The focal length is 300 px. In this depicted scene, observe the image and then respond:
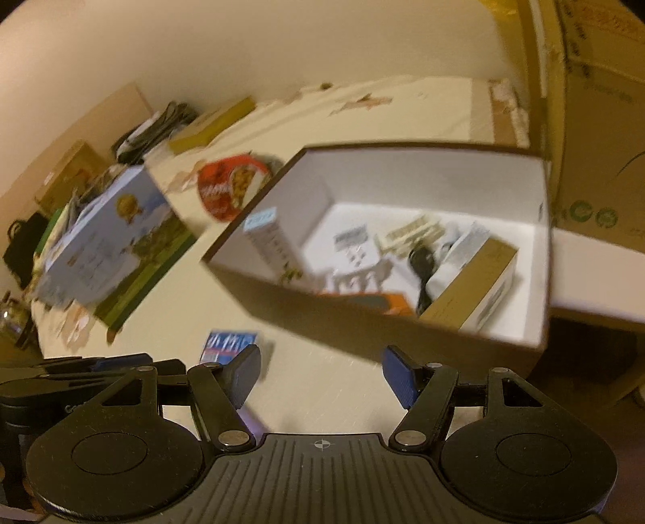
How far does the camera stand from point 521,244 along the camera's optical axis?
0.324m

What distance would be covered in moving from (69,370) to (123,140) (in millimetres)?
1820

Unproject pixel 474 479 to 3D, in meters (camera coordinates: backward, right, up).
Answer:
(-0.042, 0.029, -0.037)

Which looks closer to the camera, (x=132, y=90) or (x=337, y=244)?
(x=337, y=244)

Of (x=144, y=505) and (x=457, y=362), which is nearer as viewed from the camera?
(x=144, y=505)

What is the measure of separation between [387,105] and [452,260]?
651mm

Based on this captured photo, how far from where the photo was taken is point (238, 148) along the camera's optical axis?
897 millimetres

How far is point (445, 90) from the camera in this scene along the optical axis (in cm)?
69.9

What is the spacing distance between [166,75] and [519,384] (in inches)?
76.06

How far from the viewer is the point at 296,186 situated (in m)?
0.438

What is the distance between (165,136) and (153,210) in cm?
105.0

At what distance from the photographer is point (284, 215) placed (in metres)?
0.432

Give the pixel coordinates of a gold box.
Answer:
(472, 286)

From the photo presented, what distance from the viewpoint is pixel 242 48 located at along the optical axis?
1001 millimetres

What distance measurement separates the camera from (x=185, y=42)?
3.427 ft

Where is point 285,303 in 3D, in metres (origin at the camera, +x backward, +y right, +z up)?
(-0.288, -0.034, -0.023)

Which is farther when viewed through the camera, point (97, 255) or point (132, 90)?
point (132, 90)

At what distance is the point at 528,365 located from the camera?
0.160 meters
